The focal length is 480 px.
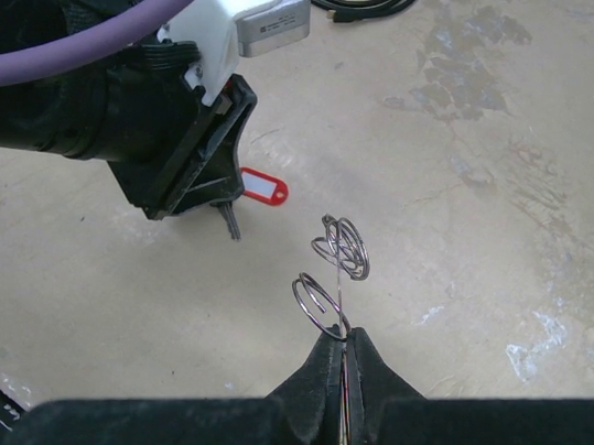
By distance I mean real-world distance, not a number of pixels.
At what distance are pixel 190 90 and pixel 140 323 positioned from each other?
0.632 ft

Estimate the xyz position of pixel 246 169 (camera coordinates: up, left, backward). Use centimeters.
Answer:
(4.4, 4.1, -40.6)

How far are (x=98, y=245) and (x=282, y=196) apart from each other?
14.7 centimetres

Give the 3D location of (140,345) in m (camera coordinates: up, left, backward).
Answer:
(-0.091, 0.114, -0.364)

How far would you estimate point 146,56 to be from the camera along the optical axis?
0.241 meters

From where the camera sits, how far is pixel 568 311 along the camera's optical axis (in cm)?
36.8

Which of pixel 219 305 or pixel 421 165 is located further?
pixel 421 165

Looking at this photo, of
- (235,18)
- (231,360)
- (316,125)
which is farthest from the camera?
(316,125)

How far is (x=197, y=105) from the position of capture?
0.257 meters

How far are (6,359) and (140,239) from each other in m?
0.125

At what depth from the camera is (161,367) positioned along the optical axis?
1.177 feet

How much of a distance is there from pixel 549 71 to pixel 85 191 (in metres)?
0.431

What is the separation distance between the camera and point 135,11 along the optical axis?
166 millimetres

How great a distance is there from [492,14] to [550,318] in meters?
0.302

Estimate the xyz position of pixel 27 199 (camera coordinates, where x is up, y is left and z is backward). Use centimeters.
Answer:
(1.7, 21.1, -40.1)

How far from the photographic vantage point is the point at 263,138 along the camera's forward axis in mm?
418

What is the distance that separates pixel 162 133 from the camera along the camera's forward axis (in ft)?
0.868

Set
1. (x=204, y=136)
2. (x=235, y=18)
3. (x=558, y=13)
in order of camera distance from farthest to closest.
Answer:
(x=558, y=13) → (x=204, y=136) → (x=235, y=18)

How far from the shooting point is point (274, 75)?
43.8 centimetres

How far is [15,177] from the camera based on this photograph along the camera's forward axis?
1.336 ft

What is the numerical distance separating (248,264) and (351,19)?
0.827 ft

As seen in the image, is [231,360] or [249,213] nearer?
[231,360]

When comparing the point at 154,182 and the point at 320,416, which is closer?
the point at 320,416
